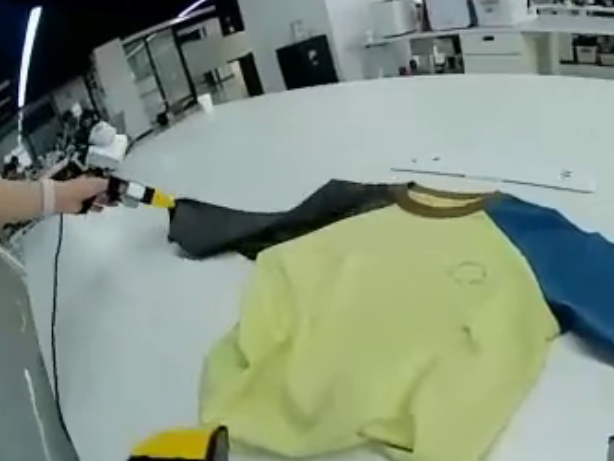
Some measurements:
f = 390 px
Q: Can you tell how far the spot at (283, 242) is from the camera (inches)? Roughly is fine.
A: About 20 inches.
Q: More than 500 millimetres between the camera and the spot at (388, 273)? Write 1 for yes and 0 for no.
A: 0
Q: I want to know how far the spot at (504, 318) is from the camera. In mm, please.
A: About 266 millimetres.
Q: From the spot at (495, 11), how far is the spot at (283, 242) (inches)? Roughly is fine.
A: About 86 inches.
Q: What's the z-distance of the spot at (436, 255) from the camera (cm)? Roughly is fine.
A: About 37 centimetres.
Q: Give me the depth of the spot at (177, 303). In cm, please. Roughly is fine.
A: About 47 centimetres.
